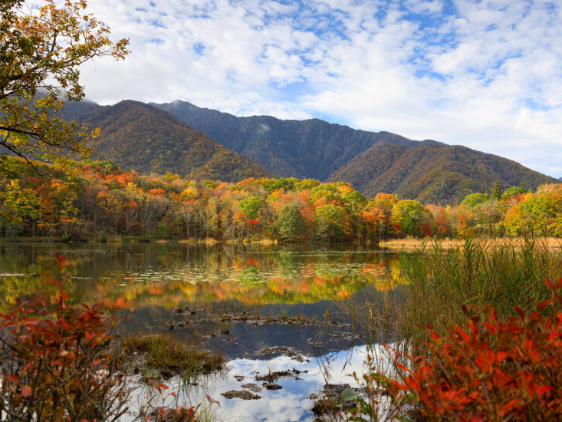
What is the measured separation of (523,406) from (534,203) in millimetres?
55006

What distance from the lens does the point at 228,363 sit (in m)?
6.58

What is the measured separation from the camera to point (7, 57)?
7521 millimetres

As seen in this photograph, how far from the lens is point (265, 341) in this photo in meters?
8.02

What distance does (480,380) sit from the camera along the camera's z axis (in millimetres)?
1368

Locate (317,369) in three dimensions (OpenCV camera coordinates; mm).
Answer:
(628, 2771, 6323)

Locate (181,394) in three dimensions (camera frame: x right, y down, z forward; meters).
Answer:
(-1.42, 2.61, 5.02)

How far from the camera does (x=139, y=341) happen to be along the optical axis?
23.9 feet

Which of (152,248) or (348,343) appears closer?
(348,343)

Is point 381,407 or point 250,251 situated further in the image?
point 250,251

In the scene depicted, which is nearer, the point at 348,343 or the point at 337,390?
the point at 337,390

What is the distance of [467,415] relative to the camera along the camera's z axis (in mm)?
1502

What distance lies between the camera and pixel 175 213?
63.9 meters

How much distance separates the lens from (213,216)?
209ft

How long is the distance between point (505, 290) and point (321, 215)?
181 feet

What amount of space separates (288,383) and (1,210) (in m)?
7.66

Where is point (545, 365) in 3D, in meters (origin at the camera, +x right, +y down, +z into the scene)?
(0.97, 0.57, 1.38)

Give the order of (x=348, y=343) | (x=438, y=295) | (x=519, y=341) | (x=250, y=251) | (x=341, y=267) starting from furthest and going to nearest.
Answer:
(x=250, y=251), (x=341, y=267), (x=348, y=343), (x=438, y=295), (x=519, y=341)

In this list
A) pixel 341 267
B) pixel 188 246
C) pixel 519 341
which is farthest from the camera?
pixel 188 246

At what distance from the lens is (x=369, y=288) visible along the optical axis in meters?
14.4

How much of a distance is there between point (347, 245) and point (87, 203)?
4182 centimetres

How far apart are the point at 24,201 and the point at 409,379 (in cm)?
5710

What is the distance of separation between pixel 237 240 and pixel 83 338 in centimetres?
5893
